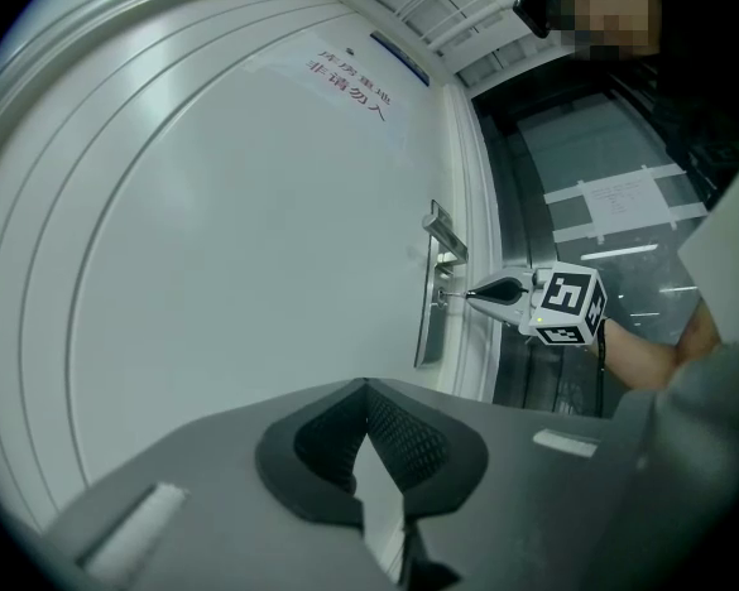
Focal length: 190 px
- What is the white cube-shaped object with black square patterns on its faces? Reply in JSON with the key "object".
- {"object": "marker cube"}
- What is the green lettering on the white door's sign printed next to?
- The lettering on the sign is red, not green, and it is printed on the upper part of the door.
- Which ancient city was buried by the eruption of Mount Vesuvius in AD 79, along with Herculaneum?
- Pompeii
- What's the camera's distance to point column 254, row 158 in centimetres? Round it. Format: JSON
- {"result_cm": 17}
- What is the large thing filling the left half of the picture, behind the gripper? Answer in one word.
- Door
